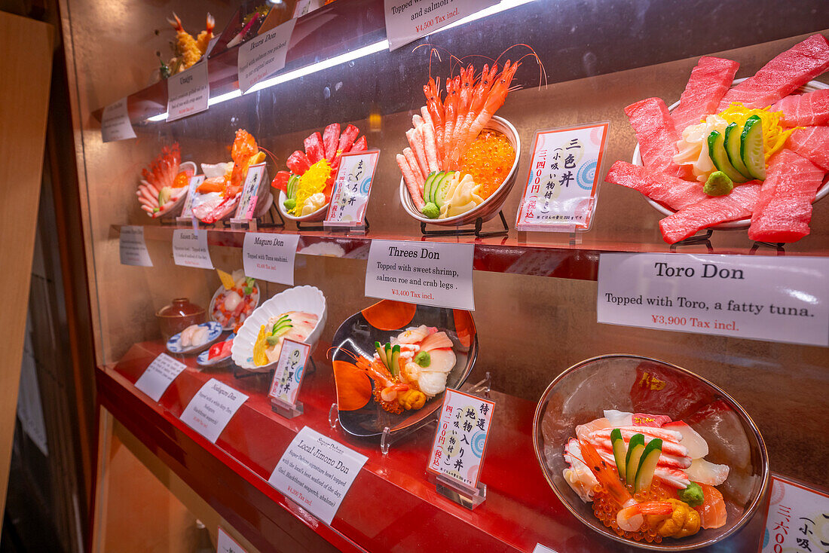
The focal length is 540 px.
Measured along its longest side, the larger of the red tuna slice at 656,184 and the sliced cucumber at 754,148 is the red tuna slice.
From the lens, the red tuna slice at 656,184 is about 561 mm away.
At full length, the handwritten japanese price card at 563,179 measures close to 126 mm.
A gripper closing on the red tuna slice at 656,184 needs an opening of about 29 mm.
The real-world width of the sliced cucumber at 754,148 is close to 21 mm.
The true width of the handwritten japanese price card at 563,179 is 78 mm.
